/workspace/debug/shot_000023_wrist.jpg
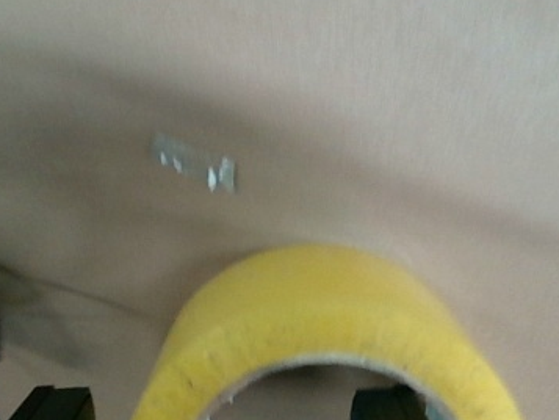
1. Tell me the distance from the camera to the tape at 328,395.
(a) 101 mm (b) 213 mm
b
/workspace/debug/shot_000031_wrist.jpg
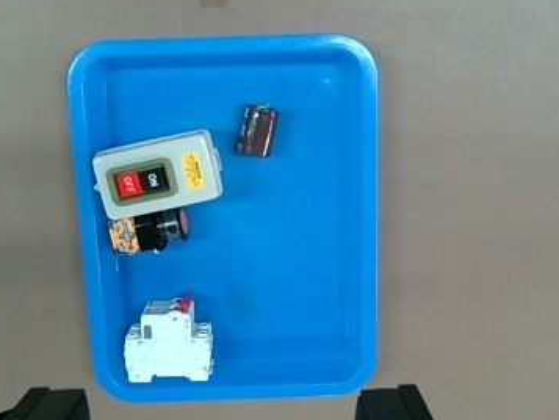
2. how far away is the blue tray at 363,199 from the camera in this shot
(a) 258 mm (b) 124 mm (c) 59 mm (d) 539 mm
d
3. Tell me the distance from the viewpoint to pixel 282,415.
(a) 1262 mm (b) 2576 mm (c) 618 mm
c
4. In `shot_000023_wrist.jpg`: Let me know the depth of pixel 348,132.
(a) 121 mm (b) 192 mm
b
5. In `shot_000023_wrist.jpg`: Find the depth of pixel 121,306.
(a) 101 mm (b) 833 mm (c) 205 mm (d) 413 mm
c
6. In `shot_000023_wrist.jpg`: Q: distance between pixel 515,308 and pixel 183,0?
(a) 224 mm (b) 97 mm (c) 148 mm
c
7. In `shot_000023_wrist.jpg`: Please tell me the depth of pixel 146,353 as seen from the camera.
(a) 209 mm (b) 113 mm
a
